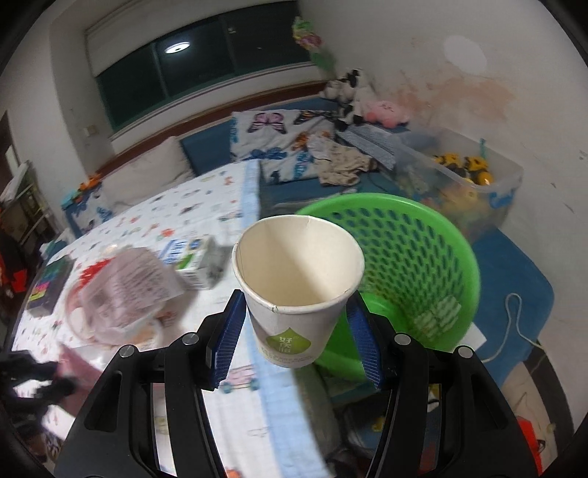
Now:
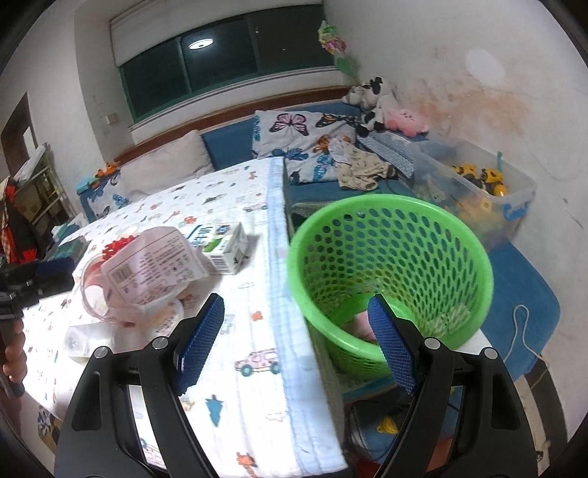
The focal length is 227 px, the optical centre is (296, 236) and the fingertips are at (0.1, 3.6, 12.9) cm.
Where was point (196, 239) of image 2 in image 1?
[170, 255]
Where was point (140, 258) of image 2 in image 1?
[115, 282]
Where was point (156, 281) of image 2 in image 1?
[133, 303]
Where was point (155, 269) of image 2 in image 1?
[131, 291]
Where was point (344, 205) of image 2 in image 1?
[320, 207]
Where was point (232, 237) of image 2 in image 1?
[205, 251]
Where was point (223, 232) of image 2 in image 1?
[195, 247]
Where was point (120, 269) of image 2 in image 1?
[97, 295]
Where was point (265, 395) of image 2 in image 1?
[246, 412]
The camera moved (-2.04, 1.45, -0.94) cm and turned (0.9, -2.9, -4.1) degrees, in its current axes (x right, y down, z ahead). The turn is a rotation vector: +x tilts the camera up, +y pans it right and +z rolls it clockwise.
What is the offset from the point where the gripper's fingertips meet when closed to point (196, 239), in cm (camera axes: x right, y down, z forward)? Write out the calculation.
In image 1: (170, 255)
Lens distortion: too large to triangulate
Estimated depth ~ 29.8 cm
Right of the camera ~ -14.1 cm
Down from the camera ~ 0.3 cm
From the fingertips = (right, down, depth) - fingertips = (-14.1, 0.3, 29.8) - (0.1, 3.6, 12.9) = (-14.2, -3.3, 16.9) cm
Between the fingers? no
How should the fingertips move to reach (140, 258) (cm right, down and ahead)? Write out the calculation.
In image 1: (115, 282)
Lens distortion: too large to triangulate
Estimated depth ~ 20.0 cm
Right of the camera ~ -16.5 cm
Down from the camera ~ 2.3 cm
From the fingertips = (right, down, depth) - fingertips = (-16.5, 2.3, 20.0) - (0.1, 3.6, 12.9) = (-16.6, -1.3, 7.1) cm
Between the fingers? no
